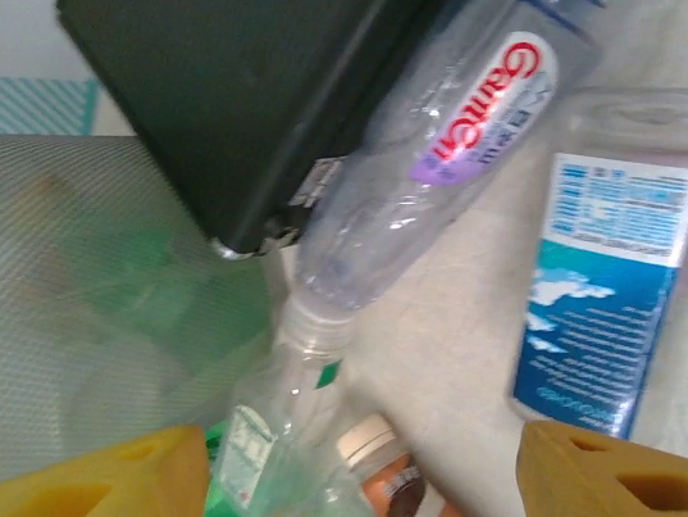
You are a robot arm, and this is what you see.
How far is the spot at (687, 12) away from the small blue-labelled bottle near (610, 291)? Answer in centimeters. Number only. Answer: 10.1
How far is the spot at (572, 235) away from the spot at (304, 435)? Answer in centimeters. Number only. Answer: 19.3
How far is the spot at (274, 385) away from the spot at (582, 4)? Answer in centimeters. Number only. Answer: 22.9
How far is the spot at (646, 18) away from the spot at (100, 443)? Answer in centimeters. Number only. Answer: 29.0
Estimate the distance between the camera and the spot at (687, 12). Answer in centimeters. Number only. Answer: 16.8
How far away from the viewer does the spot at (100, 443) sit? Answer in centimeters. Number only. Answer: 24.0
